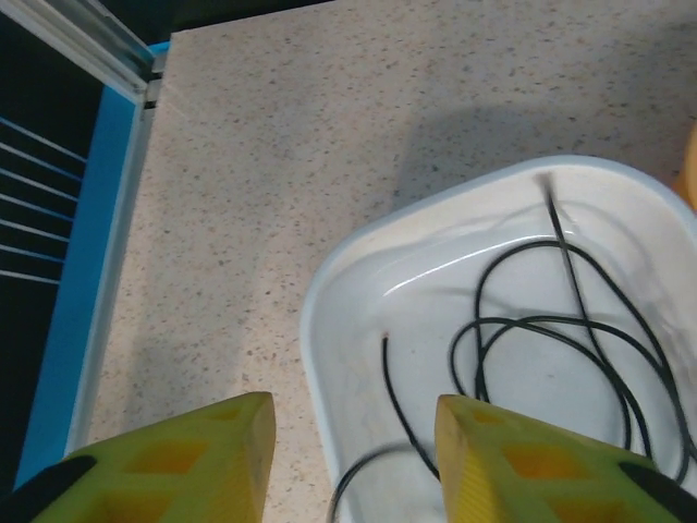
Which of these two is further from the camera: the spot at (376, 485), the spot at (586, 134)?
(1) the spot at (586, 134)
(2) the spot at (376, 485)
(1) the spot at (586, 134)
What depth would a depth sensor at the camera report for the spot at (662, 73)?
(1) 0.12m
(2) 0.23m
(2) 0.23m
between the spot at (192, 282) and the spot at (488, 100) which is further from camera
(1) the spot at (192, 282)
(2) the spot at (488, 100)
(1) the spot at (192, 282)
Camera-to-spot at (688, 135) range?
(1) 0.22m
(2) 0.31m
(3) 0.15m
(1) 0.22m
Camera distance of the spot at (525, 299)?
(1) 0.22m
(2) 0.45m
(1) 0.22m
